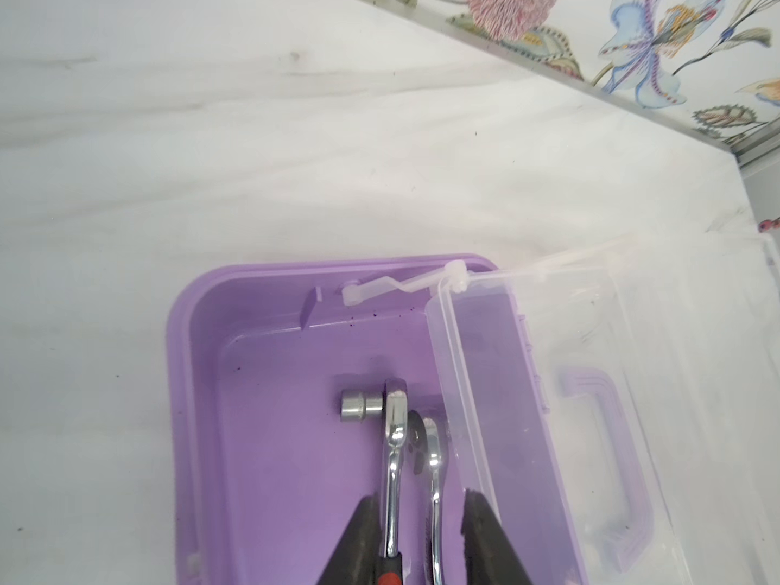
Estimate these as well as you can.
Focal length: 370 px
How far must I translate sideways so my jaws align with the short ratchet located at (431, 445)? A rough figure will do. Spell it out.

Six millimetres to the right

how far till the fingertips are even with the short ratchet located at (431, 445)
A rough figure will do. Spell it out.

Eighty-nine millimetres

